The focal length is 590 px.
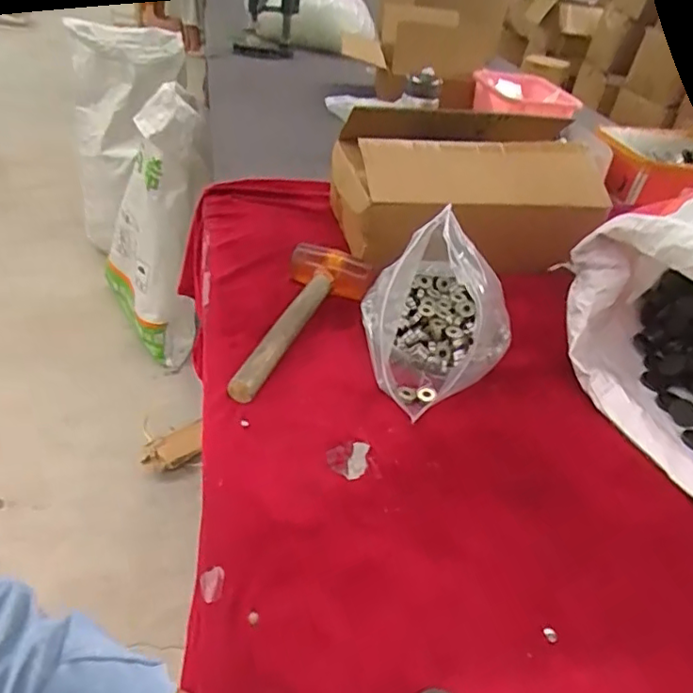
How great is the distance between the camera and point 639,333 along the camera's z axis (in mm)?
773

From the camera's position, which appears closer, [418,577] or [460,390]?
[418,577]

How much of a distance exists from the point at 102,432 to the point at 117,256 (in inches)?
23.18

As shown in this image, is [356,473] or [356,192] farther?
[356,192]

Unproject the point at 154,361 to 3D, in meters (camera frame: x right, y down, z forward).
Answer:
(-0.570, 0.043, 1.751)

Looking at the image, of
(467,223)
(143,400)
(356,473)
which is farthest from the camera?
(143,400)

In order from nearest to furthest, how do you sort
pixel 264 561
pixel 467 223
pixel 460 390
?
1. pixel 264 561
2. pixel 460 390
3. pixel 467 223

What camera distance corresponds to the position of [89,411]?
1606 millimetres

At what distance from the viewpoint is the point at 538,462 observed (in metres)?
0.569

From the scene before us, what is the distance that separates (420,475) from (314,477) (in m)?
0.100

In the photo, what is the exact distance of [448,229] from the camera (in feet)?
1.996

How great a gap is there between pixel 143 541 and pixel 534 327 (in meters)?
1.048

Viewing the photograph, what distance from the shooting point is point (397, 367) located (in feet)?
2.114

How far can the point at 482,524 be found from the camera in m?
0.518

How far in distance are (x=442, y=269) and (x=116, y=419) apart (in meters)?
1.176

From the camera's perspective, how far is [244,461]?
535mm

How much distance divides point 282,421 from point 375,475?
105 mm

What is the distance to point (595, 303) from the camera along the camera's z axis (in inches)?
26.89

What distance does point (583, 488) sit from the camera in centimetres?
55.9

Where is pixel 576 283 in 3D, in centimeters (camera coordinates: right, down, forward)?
(27.6, -7.5, 70.4)

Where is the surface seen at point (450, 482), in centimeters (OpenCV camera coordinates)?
(9.7, 12.7, 55.0)

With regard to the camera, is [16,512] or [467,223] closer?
[467,223]

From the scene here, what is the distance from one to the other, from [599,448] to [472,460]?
14.1 cm
